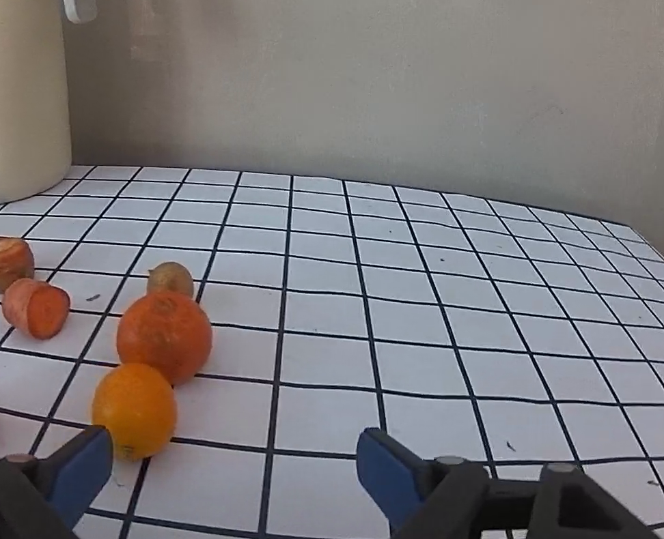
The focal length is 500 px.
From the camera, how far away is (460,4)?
440 mm

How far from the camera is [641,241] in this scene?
490 mm

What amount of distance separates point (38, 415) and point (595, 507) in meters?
0.209

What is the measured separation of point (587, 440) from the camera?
0.225 meters

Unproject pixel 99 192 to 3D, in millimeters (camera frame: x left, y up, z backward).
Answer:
(196, 70, -403)

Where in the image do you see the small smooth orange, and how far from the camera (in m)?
(134, 410), 0.168 m

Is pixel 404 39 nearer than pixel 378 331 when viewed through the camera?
No

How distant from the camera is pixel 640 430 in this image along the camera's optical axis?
23.5 centimetres

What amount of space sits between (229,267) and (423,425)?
161mm

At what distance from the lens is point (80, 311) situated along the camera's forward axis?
0.258 metres

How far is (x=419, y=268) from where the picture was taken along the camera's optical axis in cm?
35.3

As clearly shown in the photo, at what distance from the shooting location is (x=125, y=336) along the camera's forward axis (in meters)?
0.205

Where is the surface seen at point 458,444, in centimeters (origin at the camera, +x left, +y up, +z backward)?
(-5.9, -7.6, -21.4)

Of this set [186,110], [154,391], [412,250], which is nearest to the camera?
[154,391]

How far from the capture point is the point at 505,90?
0.480 m

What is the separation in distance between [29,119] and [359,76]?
302 mm

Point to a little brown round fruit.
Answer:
(171, 280)

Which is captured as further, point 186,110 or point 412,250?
point 186,110

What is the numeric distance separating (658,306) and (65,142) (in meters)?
0.533
